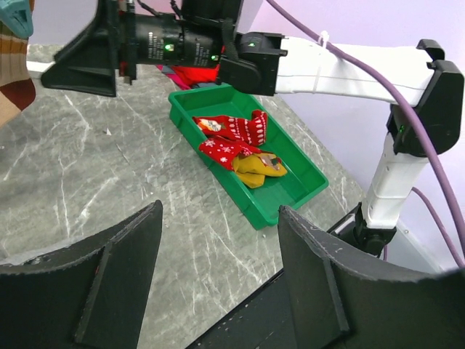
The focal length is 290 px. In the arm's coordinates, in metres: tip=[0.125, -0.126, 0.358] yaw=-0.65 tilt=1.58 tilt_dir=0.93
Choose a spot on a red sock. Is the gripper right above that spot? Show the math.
Red sock: at (221, 149)
Where the gripper would land: (123, 334)
Offset right in the image ≈ 0.097 m
Offset up in the image ≈ 0.321 m
Image right, in the arm's axes = (cos(yaw), sin(yaw)) = (cos(-0.65), sin(-0.65)) = (0.796, -0.605)
Image up, in the arm's axes = (-sin(yaw), cos(yaw)) = (0.605, 0.796)
Move = offset right · image right + offset up · image up = 0.097 · (0.796, -0.605) + 0.321 · (0.605, 0.796) = (0.271, 0.197) m
Target = tip + move = (0.125, -0.126) + (0.271, 0.197) = (0.396, 0.071) m
Length of the move = √(0.271² + 0.197²) = 0.335 m
Lined up (within 0.02 m)? 0.335 ≥ 0.02, so no
